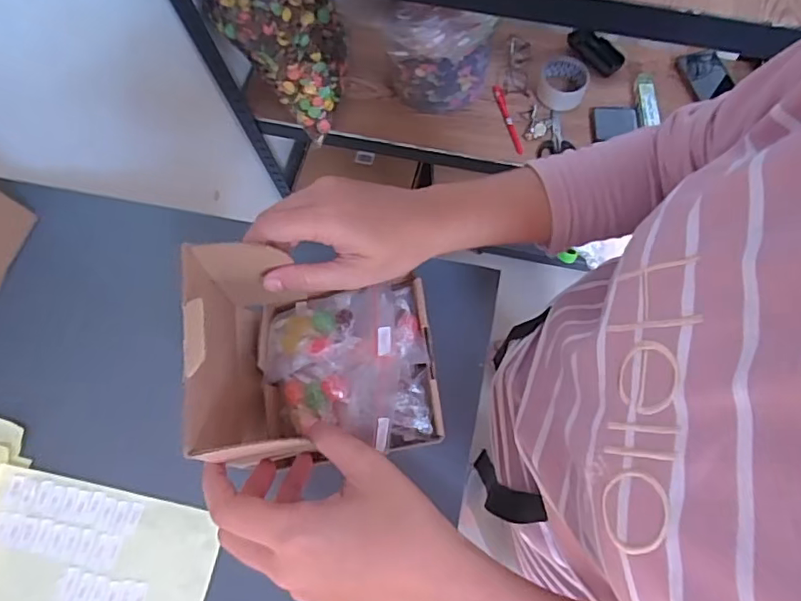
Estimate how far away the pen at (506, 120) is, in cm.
97.7
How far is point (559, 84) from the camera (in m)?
0.975
